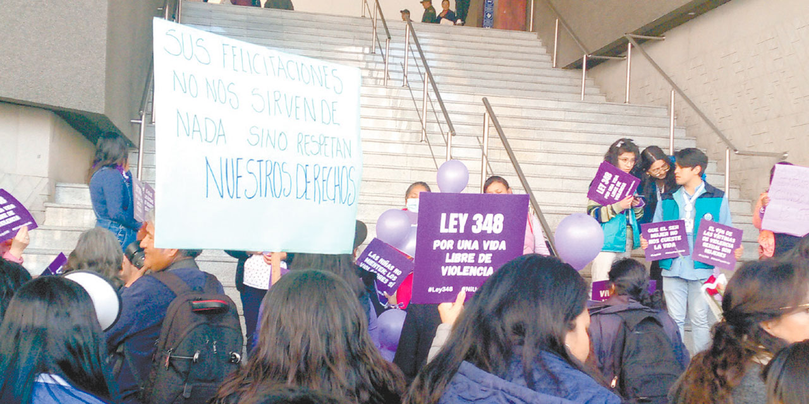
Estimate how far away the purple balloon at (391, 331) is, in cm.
384.4
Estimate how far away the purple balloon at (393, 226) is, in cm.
461.7
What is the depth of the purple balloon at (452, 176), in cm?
548.4
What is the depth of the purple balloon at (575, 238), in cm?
387.5
